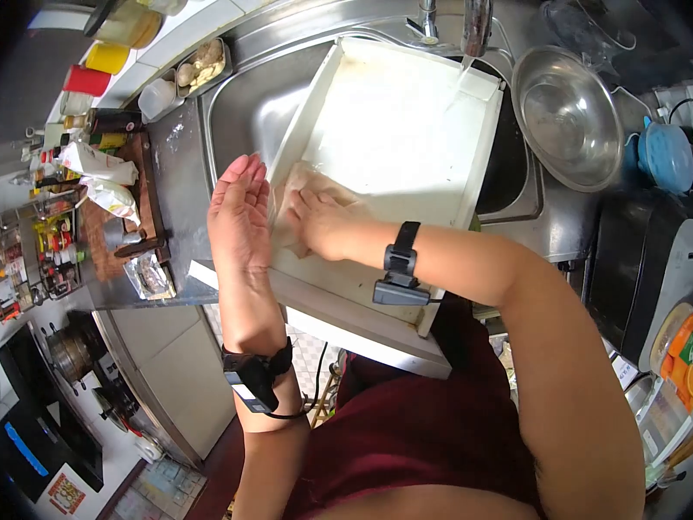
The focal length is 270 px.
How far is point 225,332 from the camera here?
0.839ft

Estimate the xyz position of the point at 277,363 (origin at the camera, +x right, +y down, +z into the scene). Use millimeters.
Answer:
(-76, 110, 266)

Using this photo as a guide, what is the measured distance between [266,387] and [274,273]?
240mm

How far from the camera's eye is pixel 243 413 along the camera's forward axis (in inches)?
10.93

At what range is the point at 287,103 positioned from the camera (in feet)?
1.958

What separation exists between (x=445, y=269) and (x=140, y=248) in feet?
2.305

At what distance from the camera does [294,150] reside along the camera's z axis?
16.64 inches

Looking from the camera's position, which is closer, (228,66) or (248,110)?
(228,66)

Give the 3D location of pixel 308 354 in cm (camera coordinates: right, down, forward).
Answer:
(-23.0, 55.7, 151.2)

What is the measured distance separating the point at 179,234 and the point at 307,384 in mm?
1319

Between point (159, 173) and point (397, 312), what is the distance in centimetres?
62.5

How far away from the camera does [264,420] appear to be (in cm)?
26.7

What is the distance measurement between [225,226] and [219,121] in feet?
1.727

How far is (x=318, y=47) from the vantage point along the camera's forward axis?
406 mm

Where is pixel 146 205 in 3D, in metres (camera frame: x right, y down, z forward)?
(-0.484, -0.133, 0.501)

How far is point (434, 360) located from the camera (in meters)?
0.269

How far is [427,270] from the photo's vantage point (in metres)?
0.277

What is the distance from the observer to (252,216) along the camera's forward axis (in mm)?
295

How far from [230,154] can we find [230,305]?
1.779ft
